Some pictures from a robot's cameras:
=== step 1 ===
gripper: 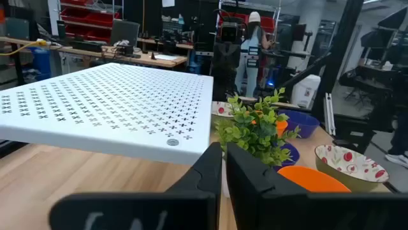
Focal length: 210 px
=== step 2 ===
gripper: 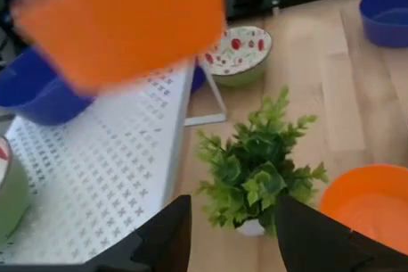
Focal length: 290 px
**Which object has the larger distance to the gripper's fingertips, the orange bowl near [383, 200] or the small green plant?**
The orange bowl.

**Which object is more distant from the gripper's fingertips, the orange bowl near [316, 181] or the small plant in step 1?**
The orange bowl.

